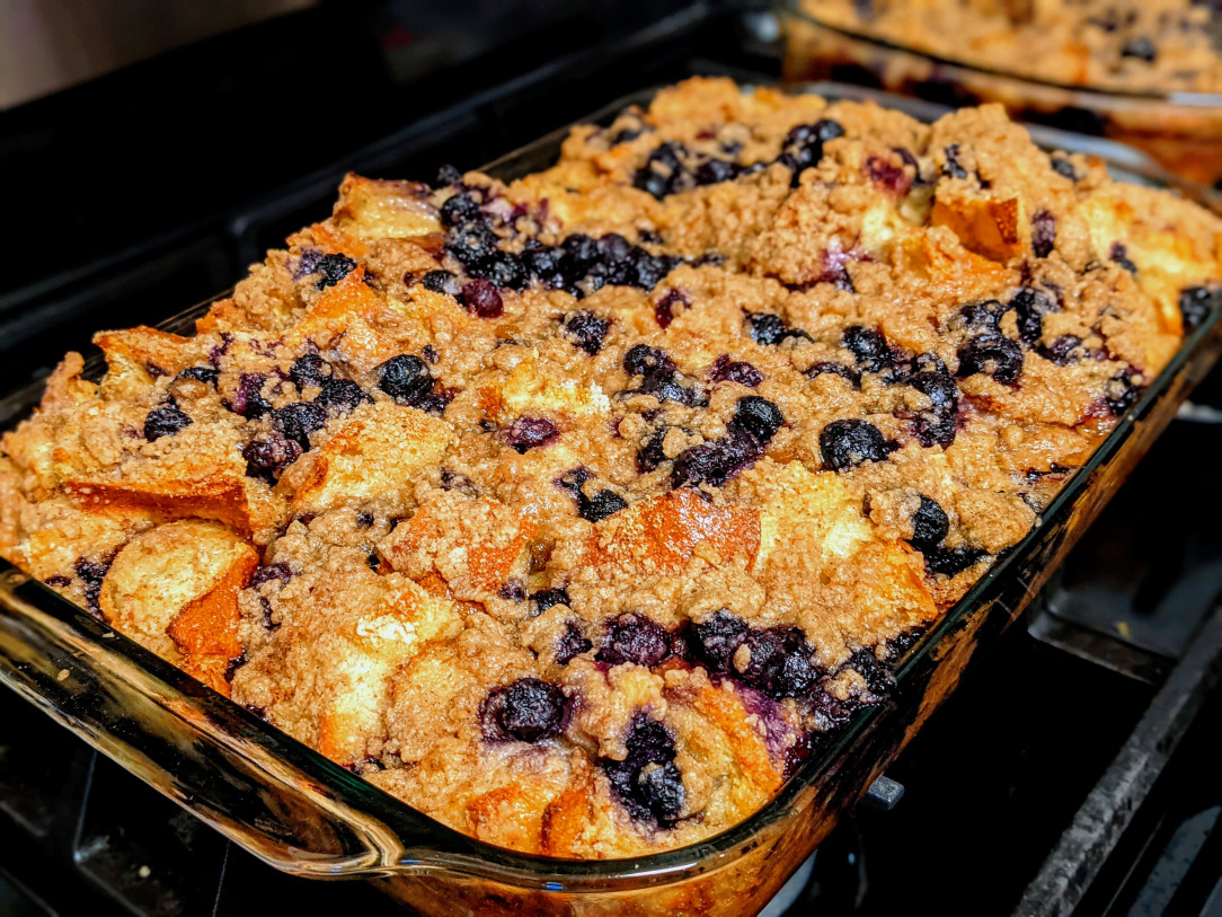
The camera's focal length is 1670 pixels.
The real-world width of the glossy blueberry located at (524, 711) is close to 16 mm.
The glossy blueberry located at (524, 711) has a depth from the camera of 305 mm.
